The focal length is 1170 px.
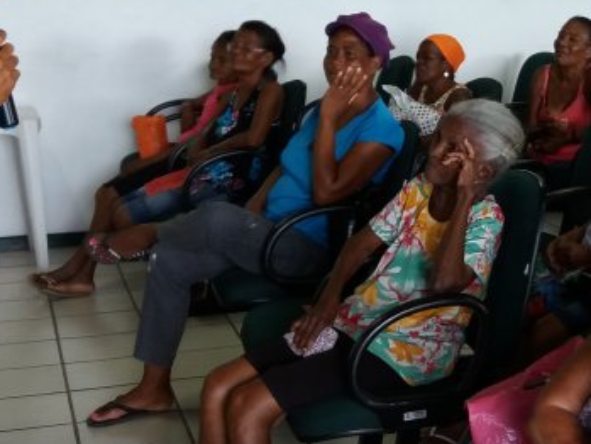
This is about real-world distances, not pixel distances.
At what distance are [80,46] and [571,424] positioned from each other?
4293mm

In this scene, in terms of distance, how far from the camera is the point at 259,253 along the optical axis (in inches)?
139

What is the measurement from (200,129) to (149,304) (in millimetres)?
1775

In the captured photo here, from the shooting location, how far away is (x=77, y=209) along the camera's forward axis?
5.96 metres

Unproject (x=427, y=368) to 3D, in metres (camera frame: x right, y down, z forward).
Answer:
(0.29, 0.32, 2.56)

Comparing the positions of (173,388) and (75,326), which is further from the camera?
(75,326)

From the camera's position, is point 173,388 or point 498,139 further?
point 173,388

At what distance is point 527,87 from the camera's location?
5.77m

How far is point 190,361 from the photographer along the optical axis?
4265 millimetres

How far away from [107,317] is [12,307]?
45cm

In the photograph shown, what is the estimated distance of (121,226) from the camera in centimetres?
498

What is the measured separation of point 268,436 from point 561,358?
750 millimetres

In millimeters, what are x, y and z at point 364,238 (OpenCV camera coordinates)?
(175, 40, 2922)

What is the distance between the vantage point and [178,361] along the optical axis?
14.0 ft

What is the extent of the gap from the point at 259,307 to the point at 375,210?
602 millimetres

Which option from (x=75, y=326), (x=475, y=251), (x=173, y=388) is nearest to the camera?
(x=475, y=251)

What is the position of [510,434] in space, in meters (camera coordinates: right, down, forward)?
(0.38, 0.38, 2.05)

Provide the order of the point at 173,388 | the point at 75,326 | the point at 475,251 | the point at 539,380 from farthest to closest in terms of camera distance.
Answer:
the point at 75,326, the point at 173,388, the point at 475,251, the point at 539,380

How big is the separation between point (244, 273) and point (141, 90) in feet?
8.03

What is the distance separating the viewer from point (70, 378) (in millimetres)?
4167

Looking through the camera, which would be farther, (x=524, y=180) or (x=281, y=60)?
(x=281, y=60)

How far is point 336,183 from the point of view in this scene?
3525 millimetres

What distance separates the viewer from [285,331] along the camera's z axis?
9.92 ft
